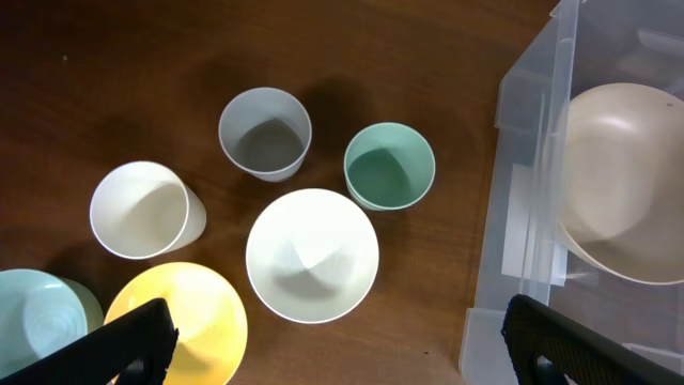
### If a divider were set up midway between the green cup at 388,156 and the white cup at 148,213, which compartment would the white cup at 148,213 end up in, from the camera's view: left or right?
left

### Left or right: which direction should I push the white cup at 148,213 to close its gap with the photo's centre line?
right

